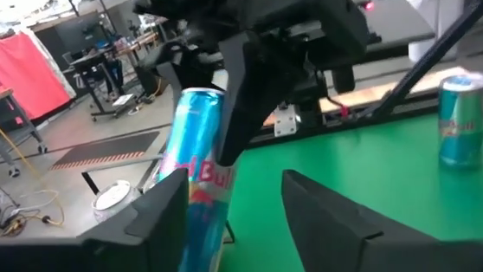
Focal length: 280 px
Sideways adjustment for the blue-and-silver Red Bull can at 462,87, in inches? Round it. right: 13
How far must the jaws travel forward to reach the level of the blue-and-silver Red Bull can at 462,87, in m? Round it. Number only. 0.27
